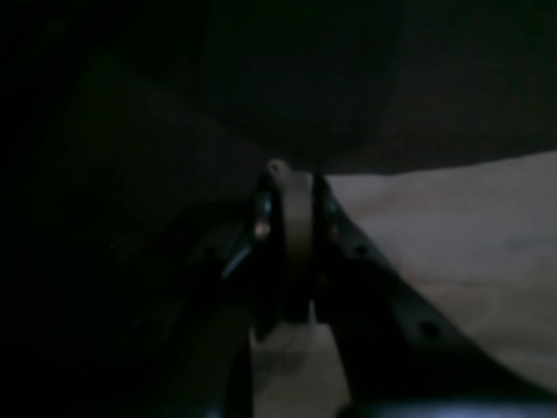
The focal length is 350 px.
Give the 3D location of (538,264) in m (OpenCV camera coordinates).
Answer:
(0.142, 0.030, 0.185)

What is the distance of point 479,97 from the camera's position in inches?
7.71

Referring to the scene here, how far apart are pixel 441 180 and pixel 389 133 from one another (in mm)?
40

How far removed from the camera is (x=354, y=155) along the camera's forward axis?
0.193 metres

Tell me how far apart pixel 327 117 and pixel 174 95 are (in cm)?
8.3

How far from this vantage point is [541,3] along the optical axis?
0.647 ft

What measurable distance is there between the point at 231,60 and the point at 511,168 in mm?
169

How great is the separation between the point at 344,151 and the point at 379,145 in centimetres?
2.0

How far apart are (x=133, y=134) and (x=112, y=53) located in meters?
0.044

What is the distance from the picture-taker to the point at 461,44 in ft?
0.640

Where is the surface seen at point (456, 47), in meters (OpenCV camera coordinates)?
(0.101, -0.091, 0.195)

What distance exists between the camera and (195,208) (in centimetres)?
19.0

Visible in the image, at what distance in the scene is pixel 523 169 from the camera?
0.198 metres

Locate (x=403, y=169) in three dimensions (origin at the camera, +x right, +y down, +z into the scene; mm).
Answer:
(70, -22, 194)

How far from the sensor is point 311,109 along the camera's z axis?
0.192 meters

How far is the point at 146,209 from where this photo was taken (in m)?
0.188

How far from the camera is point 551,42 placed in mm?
198

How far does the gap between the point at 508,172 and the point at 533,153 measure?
19 mm
